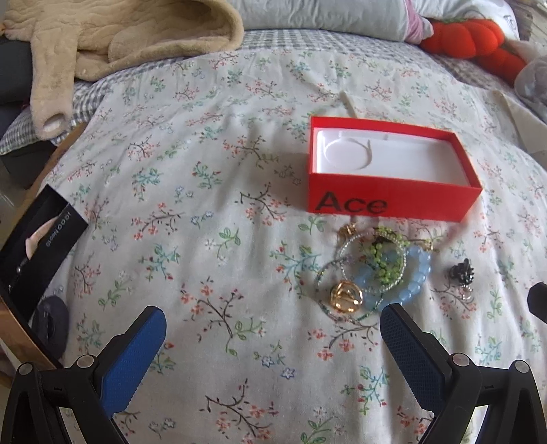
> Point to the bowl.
Can't see any bowl.
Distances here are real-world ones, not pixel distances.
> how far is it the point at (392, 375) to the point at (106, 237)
~32.1 centimeters.
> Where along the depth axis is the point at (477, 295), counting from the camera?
~17.9 centimeters.
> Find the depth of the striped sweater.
Striped sweater not visible.
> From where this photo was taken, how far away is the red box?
~21.2 centimeters.
